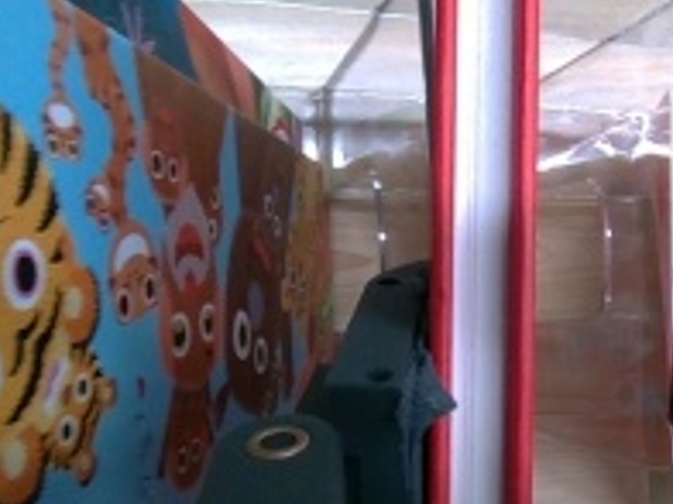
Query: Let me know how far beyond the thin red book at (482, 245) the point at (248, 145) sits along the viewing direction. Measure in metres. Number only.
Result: 0.095
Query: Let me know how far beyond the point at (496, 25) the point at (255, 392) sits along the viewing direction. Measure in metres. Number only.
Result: 0.092
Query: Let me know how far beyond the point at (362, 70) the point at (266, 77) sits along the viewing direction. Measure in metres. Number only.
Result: 0.047
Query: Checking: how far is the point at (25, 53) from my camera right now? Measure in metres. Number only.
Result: 0.103
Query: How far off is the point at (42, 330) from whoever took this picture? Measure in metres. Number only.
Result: 0.103
